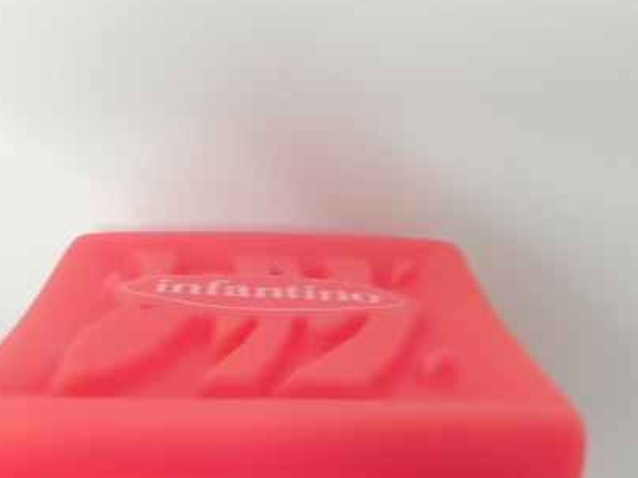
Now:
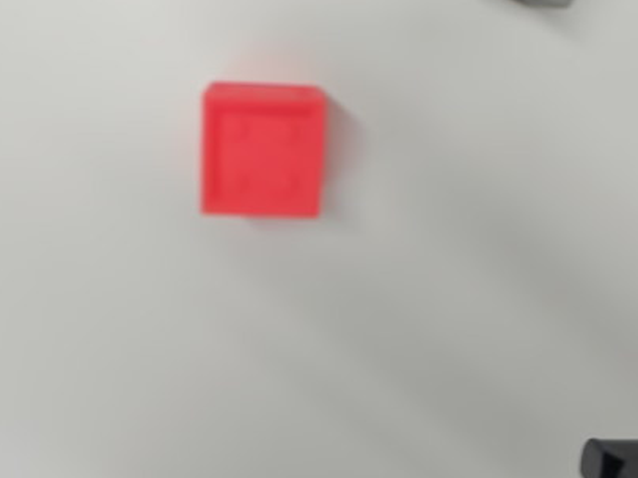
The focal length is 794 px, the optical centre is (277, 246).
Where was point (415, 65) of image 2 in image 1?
out of view
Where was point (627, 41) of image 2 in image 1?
out of view
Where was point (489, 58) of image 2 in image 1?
out of view
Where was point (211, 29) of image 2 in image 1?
[76, 57]
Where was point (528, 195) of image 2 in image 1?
out of view
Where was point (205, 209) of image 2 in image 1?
out of view
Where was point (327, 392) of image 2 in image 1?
out of view
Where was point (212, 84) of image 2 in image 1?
[78, 250]
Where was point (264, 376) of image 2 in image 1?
out of view
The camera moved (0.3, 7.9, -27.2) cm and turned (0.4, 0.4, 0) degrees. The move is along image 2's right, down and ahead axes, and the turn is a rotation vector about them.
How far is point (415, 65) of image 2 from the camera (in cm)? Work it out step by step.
Match in image 1: out of view, so can't triangulate
Depth ≈ 38.9 cm
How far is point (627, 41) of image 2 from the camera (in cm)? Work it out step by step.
Match in image 1: out of view, so can't triangulate
Depth ≈ 38.5 cm
